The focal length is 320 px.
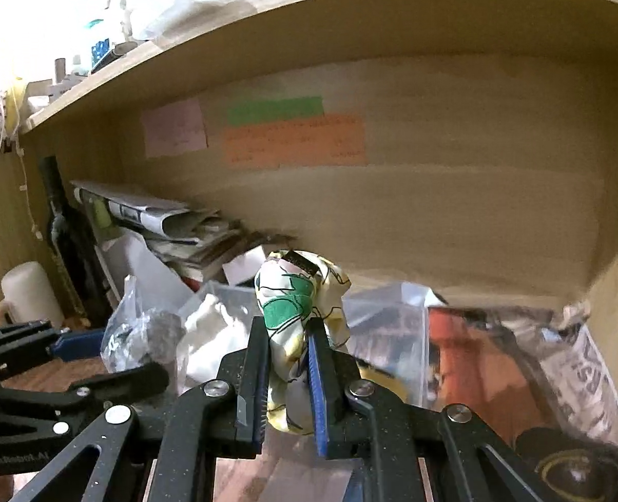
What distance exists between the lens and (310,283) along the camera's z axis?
0.393 ft

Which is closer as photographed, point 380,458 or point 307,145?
point 380,458

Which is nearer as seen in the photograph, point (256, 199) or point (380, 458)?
point (380, 458)

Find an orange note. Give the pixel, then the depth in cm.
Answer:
[294,140], 39.4 cm

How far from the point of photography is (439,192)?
0.35 meters

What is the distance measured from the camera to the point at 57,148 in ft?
1.27

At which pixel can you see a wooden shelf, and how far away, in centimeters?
[343, 8], 14.8 centimeters

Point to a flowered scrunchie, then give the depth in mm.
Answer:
[292, 316], 110 mm

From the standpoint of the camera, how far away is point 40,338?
13.9 cm

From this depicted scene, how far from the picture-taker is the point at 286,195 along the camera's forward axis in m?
0.43

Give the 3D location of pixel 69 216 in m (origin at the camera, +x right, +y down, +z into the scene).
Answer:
(-0.317, -0.046, 0.332)

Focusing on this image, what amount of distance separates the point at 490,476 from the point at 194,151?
0.51 metres

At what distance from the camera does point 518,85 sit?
0.843 ft

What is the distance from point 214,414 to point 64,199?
412mm

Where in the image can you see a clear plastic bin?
[387, 332]

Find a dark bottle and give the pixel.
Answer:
(61, 229)

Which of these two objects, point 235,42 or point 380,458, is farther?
point 235,42

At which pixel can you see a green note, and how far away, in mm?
(274, 110), 385 mm

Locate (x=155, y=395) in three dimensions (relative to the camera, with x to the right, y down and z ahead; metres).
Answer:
(-0.079, 0.076, 0.139)

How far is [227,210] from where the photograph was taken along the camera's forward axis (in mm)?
483

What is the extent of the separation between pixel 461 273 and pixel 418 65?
0.849ft

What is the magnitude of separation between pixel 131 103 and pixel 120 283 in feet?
0.87

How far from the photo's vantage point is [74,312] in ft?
1.34
